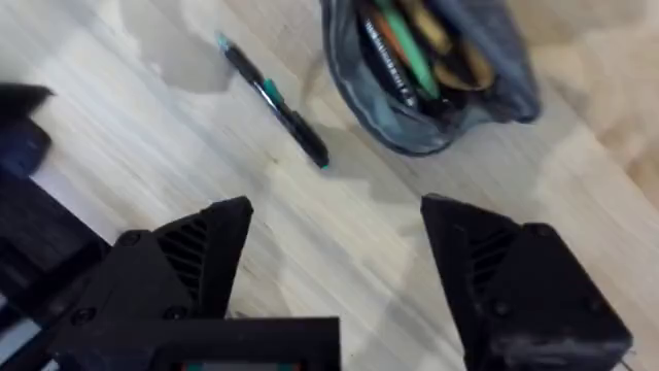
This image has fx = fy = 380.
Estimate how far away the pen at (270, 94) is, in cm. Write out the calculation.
Actual span ≈ 14.2 cm
Endpoints: (220, 34), (328, 163)
Span in pixels = √((328 − 220)² + (163 − 34)²) = 168 px
Distance = focal length × actual span ÷ span in pixels = 380 × 14.2 ÷ 168 = 32.1 cm
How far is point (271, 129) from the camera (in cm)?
34.4
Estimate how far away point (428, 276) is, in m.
0.370
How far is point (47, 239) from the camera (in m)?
1.624
